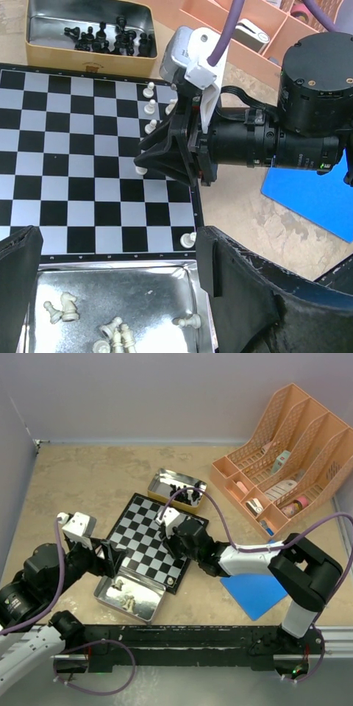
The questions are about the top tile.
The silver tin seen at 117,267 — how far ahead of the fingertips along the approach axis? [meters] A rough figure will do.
~0.09 meters.
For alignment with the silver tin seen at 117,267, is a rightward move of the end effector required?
No.
